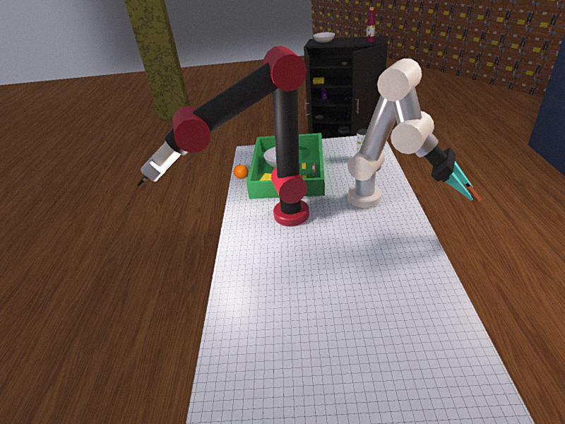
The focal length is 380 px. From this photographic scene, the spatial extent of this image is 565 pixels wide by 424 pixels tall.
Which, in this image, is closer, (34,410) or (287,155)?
(287,155)

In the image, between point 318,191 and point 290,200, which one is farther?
point 318,191

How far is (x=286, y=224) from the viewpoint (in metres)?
1.34

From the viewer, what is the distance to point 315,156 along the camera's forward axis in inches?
67.98

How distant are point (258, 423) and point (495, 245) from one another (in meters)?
1.85

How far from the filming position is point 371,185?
1.36m

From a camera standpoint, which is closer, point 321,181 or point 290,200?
point 290,200

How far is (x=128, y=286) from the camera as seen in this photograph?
2152 millimetres

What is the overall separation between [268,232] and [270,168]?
43.9 centimetres

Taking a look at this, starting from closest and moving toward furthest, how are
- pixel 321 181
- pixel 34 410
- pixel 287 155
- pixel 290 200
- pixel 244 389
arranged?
pixel 244 389
pixel 287 155
pixel 290 200
pixel 321 181
pixel 34 410

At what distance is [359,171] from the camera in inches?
51.77

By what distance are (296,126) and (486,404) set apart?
85.6 centimetres

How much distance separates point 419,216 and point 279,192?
1.638 ft

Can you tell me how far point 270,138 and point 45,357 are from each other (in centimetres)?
150.2

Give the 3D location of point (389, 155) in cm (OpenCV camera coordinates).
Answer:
(47.5, -25.2, 168.3)

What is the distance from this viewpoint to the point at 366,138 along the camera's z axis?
4.108ft

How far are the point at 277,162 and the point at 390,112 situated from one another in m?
0.38

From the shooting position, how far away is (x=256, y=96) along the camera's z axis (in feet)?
3.49

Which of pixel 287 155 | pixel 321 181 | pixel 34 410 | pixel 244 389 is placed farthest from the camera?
pixel 34 410

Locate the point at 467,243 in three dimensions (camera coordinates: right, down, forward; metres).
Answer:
(1.069, 0.181, 2.184)

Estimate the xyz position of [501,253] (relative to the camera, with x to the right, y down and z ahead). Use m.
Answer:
(1.211, 0.229, 2.099)

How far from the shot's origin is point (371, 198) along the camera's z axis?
4.513 feet

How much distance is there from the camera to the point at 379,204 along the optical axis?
4.589 ft
